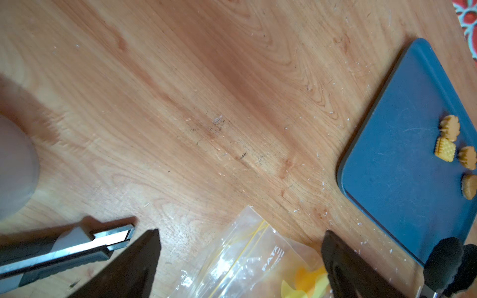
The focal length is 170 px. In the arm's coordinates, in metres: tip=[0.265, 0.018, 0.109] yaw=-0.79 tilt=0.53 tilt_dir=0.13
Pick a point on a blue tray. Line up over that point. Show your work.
Blue tray: at (401, 184)
Where the gripper would land: (212, 188)
Gap right in the image: about 0.313 m
Gap up in the image: about -0.025 m, ignoring height (the point only appears above the landing spot because of the viewpoint)
Image right, in the arm's axes = (cos(yaw), sin(yaw)) = (cos(-0.79), sin(-0.79)) = (0.704, -0.710)
Image up, in the arm's axes = (-sin(yaw), cos(yaw)) = (0.710, 0.704)
Move = gap right * image right + gap up * image up = 0.313 * (0.704, -0.710) + (-0.025) * (0.710, 0.704) = (0.203, -0.240) m
Goal = tip + move = (0.265, 0.018) + (0.203, -0.240) = (0.468, -0.222) m
Length of the move = sqrt(0.203^2 + (-0.240)^2) = 0.314 m
Already lined up (within 0.02 m)? 0.314 >= 0.02, so no
